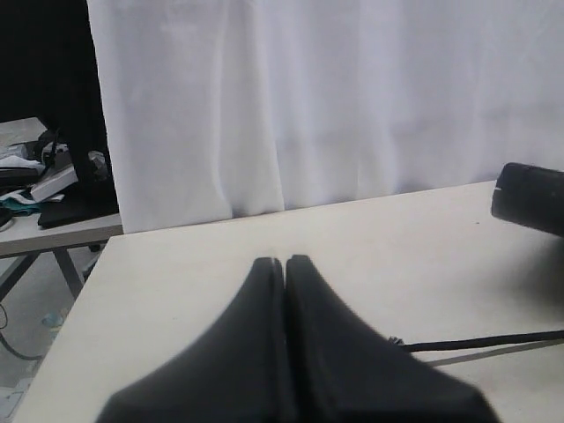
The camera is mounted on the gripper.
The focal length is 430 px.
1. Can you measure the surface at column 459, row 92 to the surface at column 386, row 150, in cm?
Just about 14.1 centimetres.
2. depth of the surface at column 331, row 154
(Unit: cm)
69.5 centimetres, roughly.
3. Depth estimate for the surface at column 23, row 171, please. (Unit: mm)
Estimated at 953 millimetres.
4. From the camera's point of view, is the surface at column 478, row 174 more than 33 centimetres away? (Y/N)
Y
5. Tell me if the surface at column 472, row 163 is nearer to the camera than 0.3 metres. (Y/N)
N
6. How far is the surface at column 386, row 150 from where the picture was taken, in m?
I'd estimate 0.701 metres.
